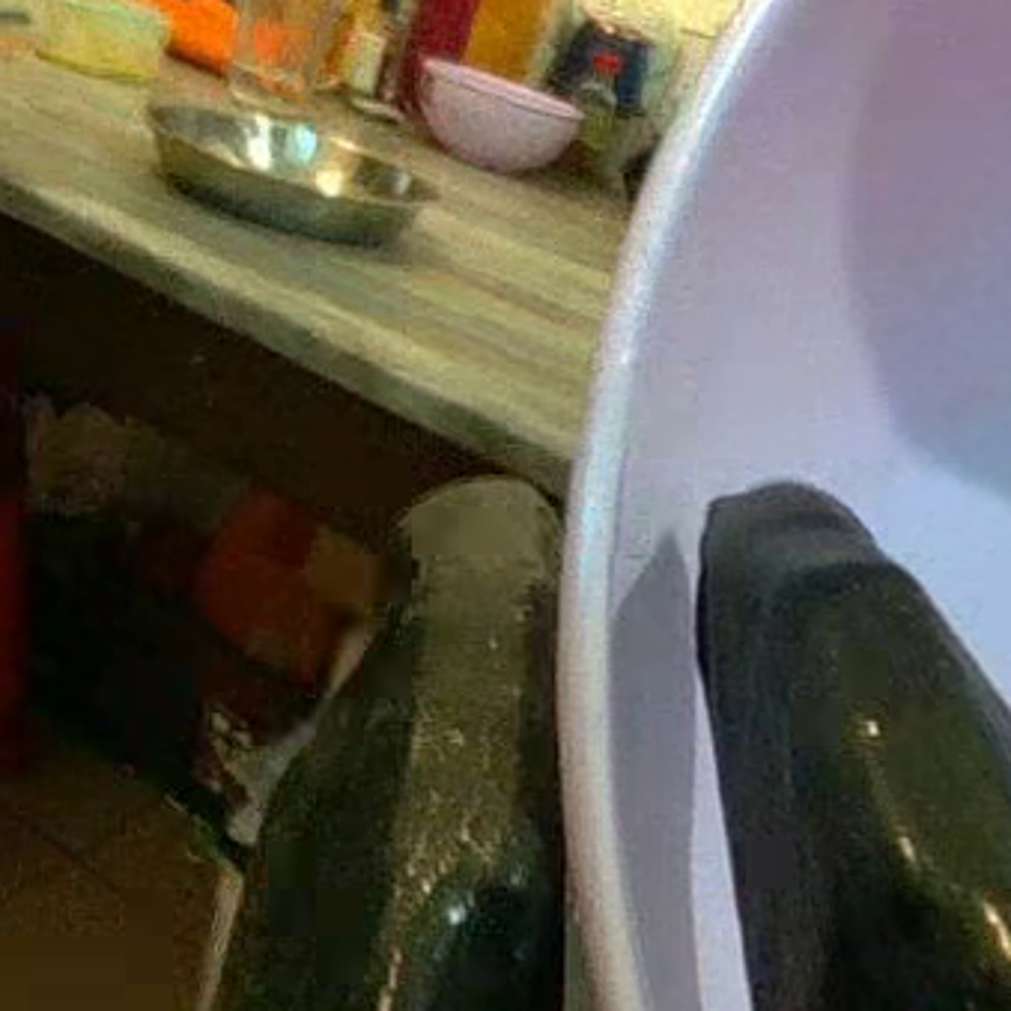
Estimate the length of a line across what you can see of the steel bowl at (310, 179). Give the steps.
Real span ≈ 13.5 cm
Opposite edges: (155, 137), (417, 209)
Span in pixels = √((417 - 155)² + (209 - 137)²) = 272 px
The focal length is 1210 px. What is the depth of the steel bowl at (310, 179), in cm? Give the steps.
Distance from the camera = focal length · real span / span in pixels = 1210 · 13.5 / 272 = 60.1 cm
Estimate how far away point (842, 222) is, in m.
0.099
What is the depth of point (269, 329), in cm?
50.1
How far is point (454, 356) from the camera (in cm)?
50.7
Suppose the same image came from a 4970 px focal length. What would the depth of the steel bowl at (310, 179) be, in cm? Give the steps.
Distance from the camera = focal length · real span / span in pixels = 4970 · 13.5 / 272 = 246.7 cm
